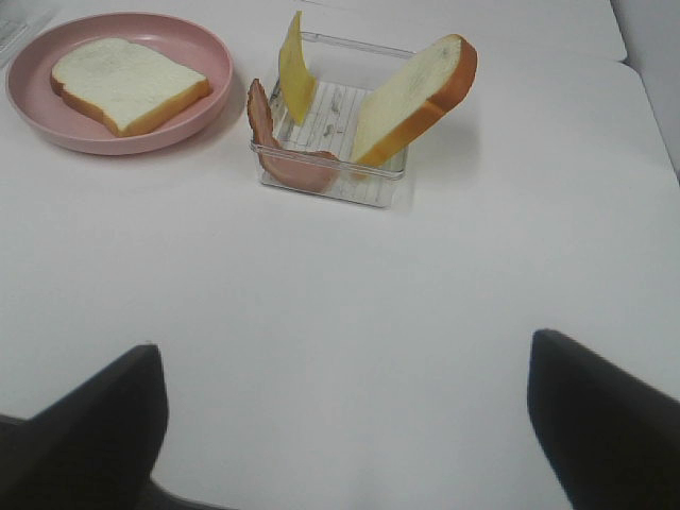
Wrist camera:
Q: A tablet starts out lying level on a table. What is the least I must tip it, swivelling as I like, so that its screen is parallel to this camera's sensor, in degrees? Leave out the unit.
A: 38
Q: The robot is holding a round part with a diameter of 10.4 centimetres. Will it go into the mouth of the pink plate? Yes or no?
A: yes
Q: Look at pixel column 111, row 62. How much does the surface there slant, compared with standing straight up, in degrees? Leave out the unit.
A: 90
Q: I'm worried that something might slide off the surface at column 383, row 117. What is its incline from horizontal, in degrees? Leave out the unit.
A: 56
